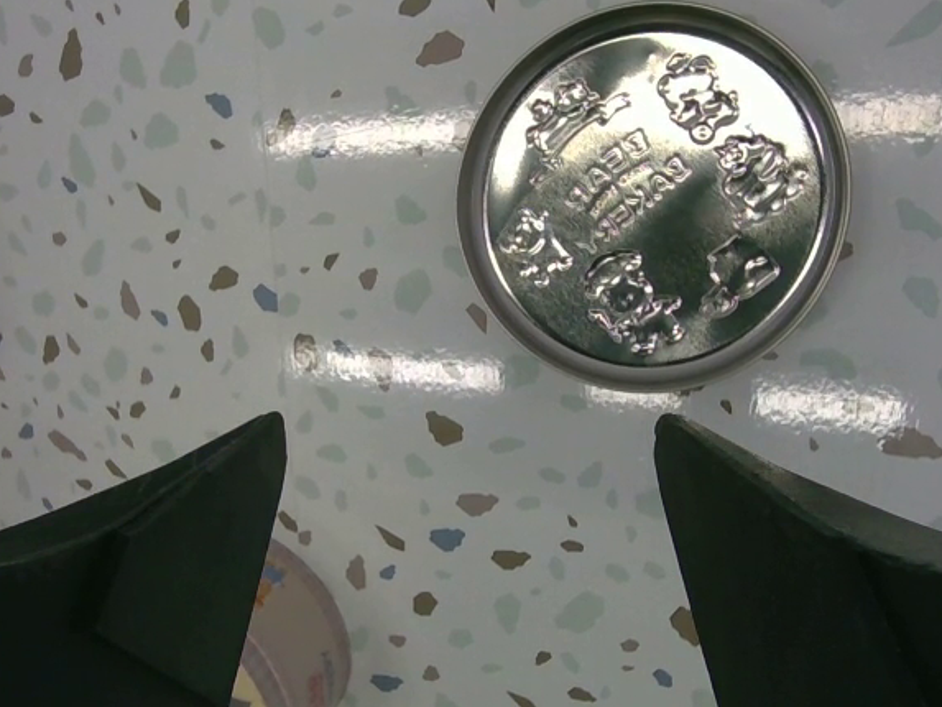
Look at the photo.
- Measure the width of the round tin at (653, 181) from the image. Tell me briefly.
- About 138 millimetres.
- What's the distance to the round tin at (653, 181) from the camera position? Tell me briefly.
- 239 millimetres from the camera.
